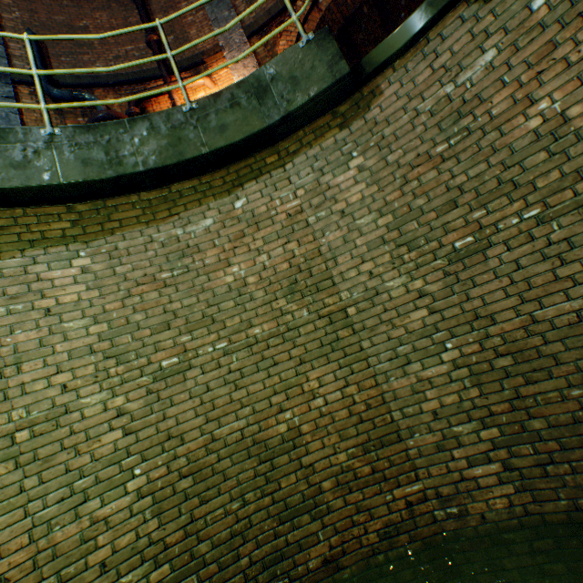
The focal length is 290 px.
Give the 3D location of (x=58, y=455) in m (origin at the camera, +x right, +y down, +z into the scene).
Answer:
(-1.95, 1.38, 2.44)

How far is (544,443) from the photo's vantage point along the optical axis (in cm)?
243

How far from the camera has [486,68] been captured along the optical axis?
100 inches

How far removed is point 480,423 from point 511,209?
1.91m

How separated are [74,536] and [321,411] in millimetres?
2246

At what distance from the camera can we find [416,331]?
2850 millimetres

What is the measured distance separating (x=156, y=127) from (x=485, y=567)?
5.34 meters

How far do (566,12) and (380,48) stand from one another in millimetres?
1429

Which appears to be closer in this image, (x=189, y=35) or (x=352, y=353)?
(x=352, y=353)

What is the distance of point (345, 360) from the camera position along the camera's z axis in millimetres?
2994

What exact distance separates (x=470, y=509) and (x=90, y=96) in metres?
9.78

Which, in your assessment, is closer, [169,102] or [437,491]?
[437,491]

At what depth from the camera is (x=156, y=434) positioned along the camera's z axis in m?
2.74

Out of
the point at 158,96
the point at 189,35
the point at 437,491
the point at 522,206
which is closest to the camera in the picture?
the point at 522,206

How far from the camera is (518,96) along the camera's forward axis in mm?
2426

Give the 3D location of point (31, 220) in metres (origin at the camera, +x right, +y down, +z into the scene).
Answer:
(-2.63, -0.71, 2.95)

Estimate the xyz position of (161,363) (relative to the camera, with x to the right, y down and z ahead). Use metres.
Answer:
(-1.30, 0.73, 2.92)

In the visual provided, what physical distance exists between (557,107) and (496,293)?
152cm

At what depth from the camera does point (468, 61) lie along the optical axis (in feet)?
8.59

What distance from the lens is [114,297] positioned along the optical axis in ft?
9.84

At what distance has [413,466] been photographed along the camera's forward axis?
2.76 m

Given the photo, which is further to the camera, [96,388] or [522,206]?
[96,388]

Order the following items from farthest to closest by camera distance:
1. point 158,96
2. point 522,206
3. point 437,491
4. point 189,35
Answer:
point 189,35 > point 158,96 > point 437,491 > point 522,206
